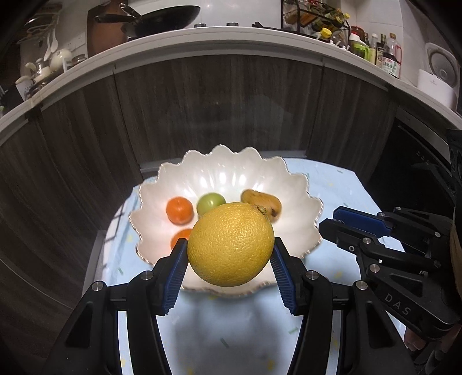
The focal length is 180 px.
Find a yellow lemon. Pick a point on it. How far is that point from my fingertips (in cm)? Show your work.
Where the fingertips would meet: pixel (228, 242), depth ≈ 13.1 cm
Yellow lemon: pixel (231, 241), depth ≈ 9.4 cm
Ahead = object depth - fingertip depth = 9.4 - 13.1 = -3.7 cm
Right of the fingertips ≈ 0.2 cm
Down from the fingertips ≈ -1.0 cm
Straight-line distance = sqrt(ahead^2 + right^2 + down^2) = sqrt((-3.7)^2 + 0.2^2 + (-1.0)^2) = 3.8 cm
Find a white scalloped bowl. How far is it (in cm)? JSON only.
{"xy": [225, 172], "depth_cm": 35.3}
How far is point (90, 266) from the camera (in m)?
0.61
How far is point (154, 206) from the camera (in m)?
0.28
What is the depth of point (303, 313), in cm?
6.1
